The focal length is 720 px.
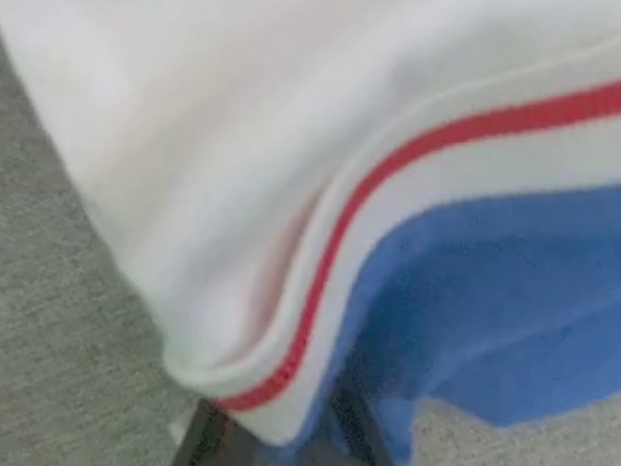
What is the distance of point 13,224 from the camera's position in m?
0.110

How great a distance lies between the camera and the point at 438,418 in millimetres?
127

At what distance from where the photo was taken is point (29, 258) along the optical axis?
11.1 cm

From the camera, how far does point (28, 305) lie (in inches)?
4.45

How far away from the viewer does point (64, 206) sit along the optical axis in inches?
4.35

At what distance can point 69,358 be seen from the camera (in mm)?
116

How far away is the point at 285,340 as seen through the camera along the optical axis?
0.094m
